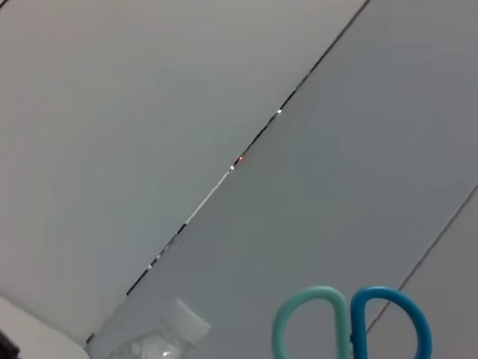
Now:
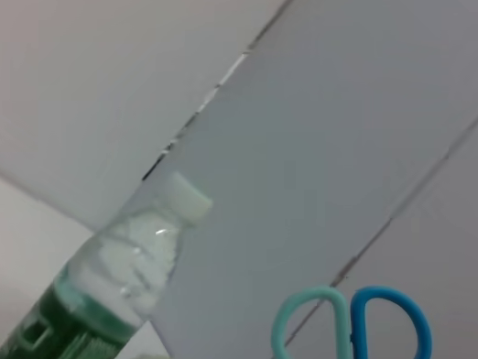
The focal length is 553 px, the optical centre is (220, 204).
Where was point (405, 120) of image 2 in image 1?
[368, 244]
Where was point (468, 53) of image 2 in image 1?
[418, 188]
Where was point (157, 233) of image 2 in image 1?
[163, 355]
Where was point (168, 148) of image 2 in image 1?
[152, 262]
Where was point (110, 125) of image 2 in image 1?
[100, 241]
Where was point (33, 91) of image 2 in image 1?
[32, 211]
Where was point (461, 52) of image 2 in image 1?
[412, 187]
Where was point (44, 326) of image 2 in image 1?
out of view
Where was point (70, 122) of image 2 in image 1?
[64, 239]
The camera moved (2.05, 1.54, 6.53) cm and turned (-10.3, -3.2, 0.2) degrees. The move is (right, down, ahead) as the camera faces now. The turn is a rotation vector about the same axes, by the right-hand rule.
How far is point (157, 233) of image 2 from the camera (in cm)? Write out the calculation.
Match in image 1: (163, 355)
Lens distortion: small
With the camera's turn undone = (163, 355) rotated by (10.3, 3.2, -0.2) degrees = (196, 252)
Disparity in x = 196 − 157 = 39 px
Pixels from centre = 196 − 220 = -24 px
Depth = (focal length × move right − pixels from centre × move ahead) ÷ disparity = (553 × 2.05 − (-24) × 6.53) ÷ 39 = (1133.65 − (-156.72)) ÷ 39 = 1290.37 ÷ 39 = 33.1 cm
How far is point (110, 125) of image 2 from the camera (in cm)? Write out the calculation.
Match in image 1: (100, 241)
Lens distortion: small
With the camera's turn undone = (100, 241) rotated by (10.3, 3.2, -0.2) degrees = (132, 142)
Disparity in x = 132 − 110 = 22 px
Pixels from centre = 132 − 220 = -88 px
Depth = (focal length × move right − pixels from centre × move ahead) ÷ disparity = (553 × 2.05 − (-88) × 6.53) ÷ 22 = (1133.65 − (-574.64)) ÷ 22 = 1708.29 ÷ 22 = 77.6 cm
